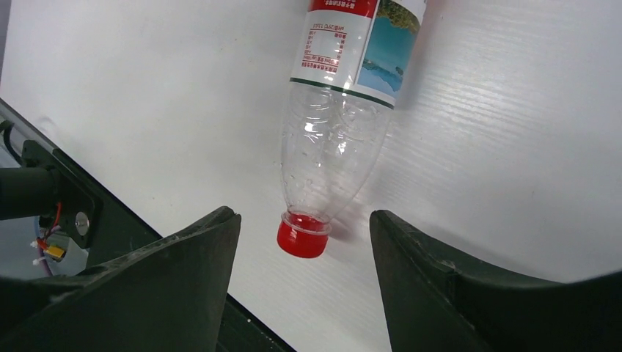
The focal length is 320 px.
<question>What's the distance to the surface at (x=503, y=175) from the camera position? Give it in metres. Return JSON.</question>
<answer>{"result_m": 0.177}</answer>
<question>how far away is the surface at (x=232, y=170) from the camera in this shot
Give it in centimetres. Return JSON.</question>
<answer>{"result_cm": 27.5}</answer>
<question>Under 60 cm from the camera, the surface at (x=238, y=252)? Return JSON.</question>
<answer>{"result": true}</answer>
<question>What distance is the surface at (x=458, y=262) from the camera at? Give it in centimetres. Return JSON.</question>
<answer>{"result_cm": 8.2}</answer>
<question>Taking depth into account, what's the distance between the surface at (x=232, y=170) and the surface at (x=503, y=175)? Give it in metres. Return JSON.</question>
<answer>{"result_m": 0.201}</answer>
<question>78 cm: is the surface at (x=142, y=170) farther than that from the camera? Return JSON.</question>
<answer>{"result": false}</answer>
